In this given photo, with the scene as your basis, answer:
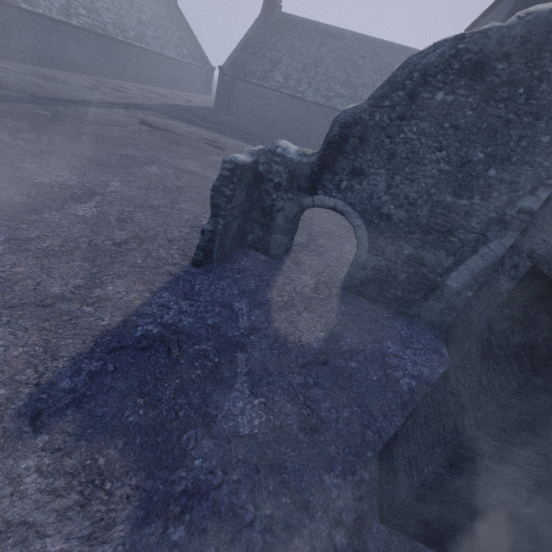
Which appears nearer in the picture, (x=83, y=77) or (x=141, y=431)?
(x=141, y=431)

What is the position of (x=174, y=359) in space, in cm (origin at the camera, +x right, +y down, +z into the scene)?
(-110, 91, 314)

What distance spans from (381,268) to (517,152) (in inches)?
89.1

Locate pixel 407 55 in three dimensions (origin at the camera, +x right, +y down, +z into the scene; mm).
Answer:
(11824, -19863, 26314)

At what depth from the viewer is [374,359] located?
4017 millimetres

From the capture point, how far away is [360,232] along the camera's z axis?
15.9 ft

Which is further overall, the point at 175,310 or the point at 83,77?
the point at 83,77

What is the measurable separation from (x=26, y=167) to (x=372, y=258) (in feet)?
23.9

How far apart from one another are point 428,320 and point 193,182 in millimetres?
6767

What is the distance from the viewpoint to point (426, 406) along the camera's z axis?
7.66 feet

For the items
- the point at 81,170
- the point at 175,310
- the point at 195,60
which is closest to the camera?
the point at 175,310

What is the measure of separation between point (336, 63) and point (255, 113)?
8.34 m

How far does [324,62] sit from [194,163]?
76.7 feet

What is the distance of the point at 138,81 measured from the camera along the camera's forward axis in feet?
90.8

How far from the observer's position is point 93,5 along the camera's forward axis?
74.8 feet

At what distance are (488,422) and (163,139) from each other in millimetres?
12903

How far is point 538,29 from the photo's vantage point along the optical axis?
10.6ft

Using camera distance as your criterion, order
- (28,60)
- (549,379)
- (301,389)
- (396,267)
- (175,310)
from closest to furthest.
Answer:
(549,379) < (301,389) < (175,310) < (396,267) < (28,60)

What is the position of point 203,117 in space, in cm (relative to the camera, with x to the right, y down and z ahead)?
(-492, -1079, 1973)

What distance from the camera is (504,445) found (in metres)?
1.68

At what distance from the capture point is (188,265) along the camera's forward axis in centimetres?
469

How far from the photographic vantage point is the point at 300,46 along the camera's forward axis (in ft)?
87.1

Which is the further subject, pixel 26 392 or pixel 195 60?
pixel 195 60
